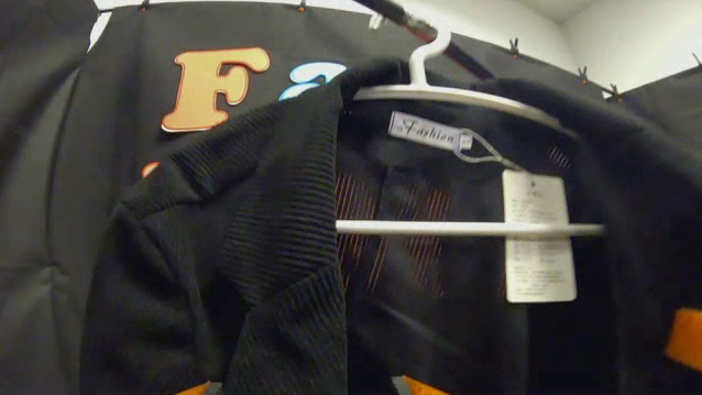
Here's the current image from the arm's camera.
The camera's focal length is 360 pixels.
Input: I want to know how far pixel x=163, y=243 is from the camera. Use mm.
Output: 156
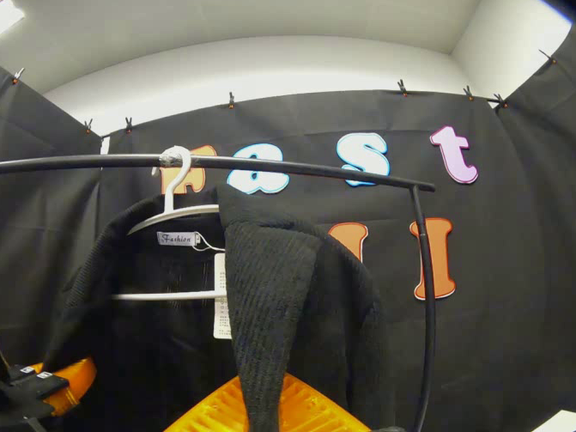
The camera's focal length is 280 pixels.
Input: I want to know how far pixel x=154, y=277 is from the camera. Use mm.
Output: 288
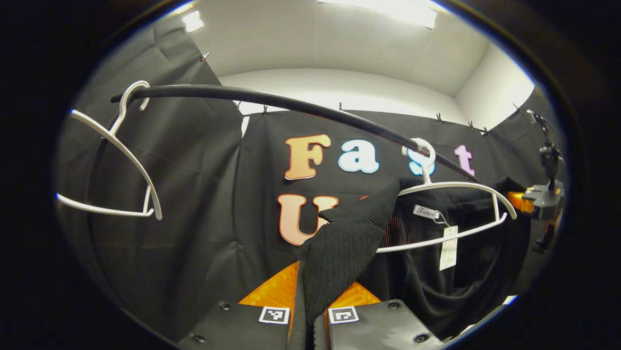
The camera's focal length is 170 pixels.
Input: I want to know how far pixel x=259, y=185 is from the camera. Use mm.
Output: 1015
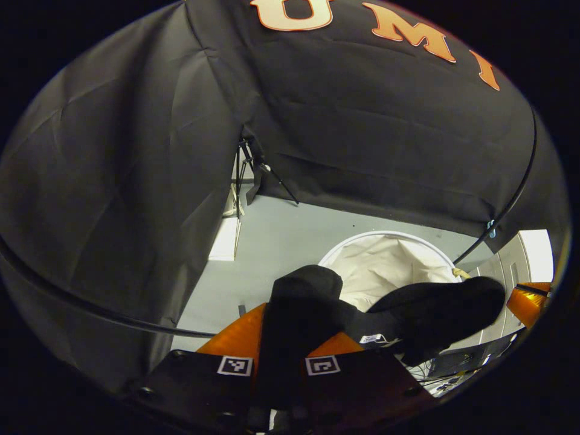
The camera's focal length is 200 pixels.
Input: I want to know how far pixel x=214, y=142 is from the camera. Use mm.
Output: 661
